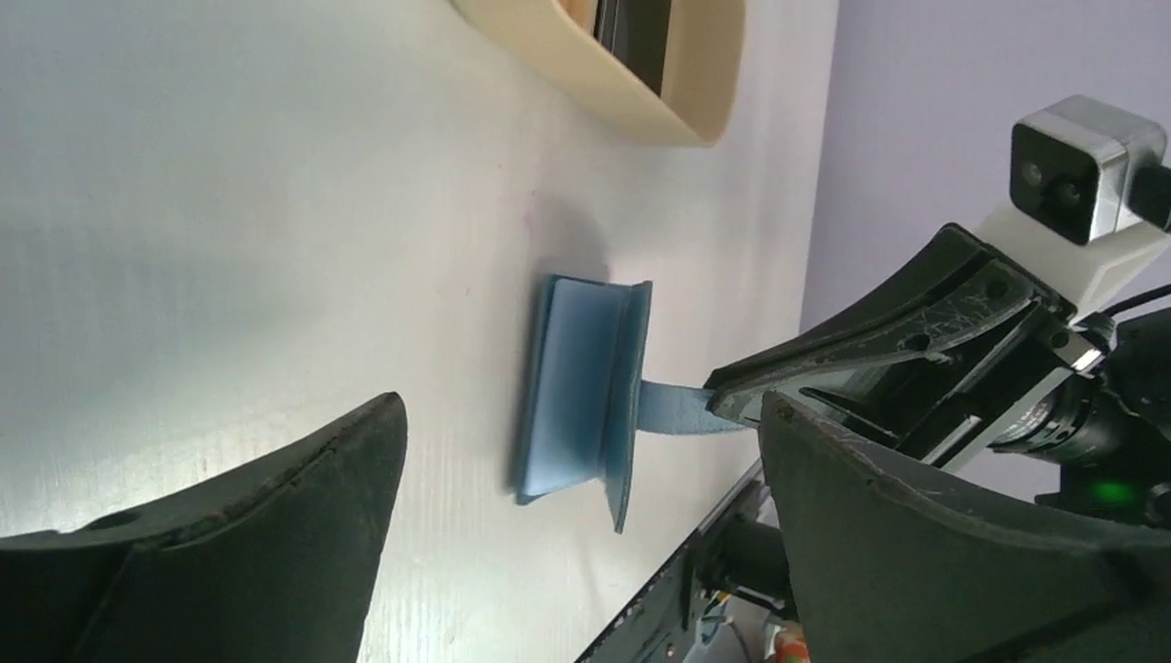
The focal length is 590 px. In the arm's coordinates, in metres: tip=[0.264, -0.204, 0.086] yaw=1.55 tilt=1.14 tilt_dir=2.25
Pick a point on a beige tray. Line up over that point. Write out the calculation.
Beige tray: at (522, 31)
Going straight down, the gripper lands at: (369, 357)
Offset right in the image ≈ 0.051 m
Offset up in the image ≈ 0.102 m
Image right, in the arm's axes = (cos(yaw), sin(yaw)) = (cos(1.55), sin(1.55)) = (0.021, 1.000)
Image up, in the arm's axes = (-sin(yaw), cos(yaw)) = (-1.000, 0.021)
Move = offset right × image right + offset up × image up = 0.051 × (0.021, 1.000) + 0.102 × (-1.000, 0.021) = (-0.101, 0.053) m
Goal = tip + move = (0.264, -0.204) + (-0.101, 0.053) = (0.163, -0.151) m
Distance to move = √((-0.101)² + 0.053²) = 0.114 m
Lined up to begin with (within 0.02 m)? 0.114 ≥ 0.02, so no
